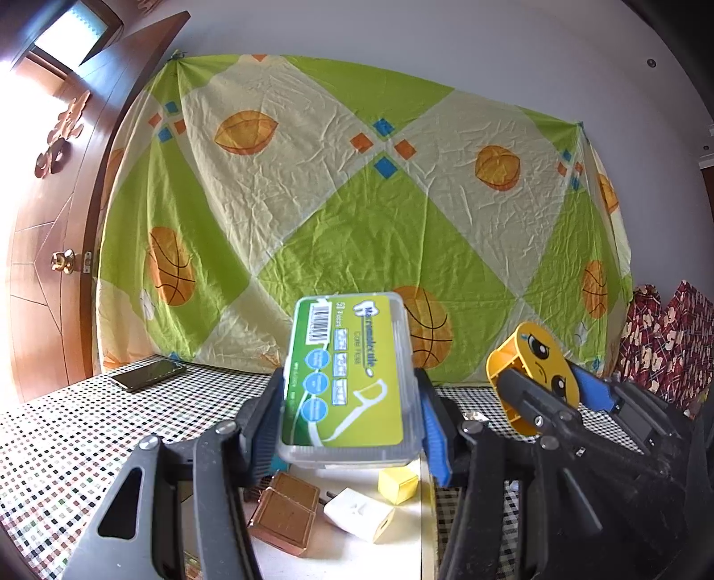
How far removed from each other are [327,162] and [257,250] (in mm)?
217

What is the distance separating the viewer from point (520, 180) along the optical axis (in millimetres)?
503

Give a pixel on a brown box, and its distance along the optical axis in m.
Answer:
(285, 512), 0.156 m

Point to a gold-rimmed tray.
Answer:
(392, 535)

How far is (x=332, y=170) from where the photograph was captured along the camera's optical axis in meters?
0.480

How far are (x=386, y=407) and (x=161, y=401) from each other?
15.78 inches

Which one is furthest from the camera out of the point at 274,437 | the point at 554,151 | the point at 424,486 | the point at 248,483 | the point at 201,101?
the point at 554,151

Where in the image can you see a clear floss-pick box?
(348, 379)

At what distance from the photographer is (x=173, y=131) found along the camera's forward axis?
454mm

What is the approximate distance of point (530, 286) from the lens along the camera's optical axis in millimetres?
515

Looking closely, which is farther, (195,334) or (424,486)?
(195,334)

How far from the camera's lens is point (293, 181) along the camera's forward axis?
1.564ft

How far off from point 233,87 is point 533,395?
751 mm

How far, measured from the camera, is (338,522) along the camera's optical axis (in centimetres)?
16.5

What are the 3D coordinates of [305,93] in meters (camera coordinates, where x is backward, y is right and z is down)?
(-0.464, -0.095, -0.466)

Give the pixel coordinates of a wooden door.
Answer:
(44, 223)

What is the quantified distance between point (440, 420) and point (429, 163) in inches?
21.34

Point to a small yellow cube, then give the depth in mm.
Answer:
(398, 485), 198 mm

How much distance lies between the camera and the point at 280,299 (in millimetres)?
508

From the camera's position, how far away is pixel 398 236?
19.48 inches

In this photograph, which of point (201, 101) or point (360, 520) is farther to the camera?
point (201, 101)

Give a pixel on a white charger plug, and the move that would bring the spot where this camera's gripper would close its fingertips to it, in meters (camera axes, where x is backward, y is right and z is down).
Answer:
[359, 512], offset (-0.037, 0.009, 0.127)

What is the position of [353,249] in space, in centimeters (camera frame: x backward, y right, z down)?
(-49.2, 0.8, -10.1)
